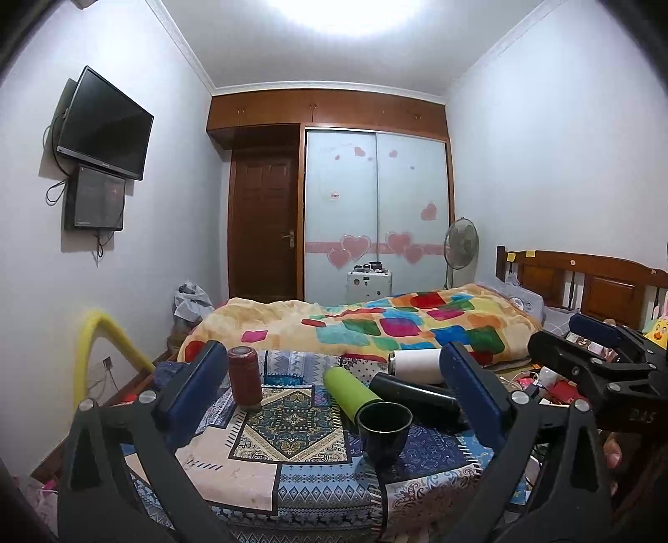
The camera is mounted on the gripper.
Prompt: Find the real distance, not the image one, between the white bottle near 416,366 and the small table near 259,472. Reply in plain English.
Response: Just about 37.2 cm.

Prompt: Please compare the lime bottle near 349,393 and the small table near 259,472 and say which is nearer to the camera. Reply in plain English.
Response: The small table is nearer the lens.

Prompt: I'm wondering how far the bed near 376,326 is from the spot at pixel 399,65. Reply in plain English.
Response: I'd say 228.4 cm.

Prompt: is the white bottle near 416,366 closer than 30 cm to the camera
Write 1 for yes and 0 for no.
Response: 0

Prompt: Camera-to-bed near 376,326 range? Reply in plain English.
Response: It's 99.6 cm away.

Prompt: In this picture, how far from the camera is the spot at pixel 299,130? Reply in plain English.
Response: I'd estimate 233.5 cm.

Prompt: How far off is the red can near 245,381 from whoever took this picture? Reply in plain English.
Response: Maybe 41.5 cm.

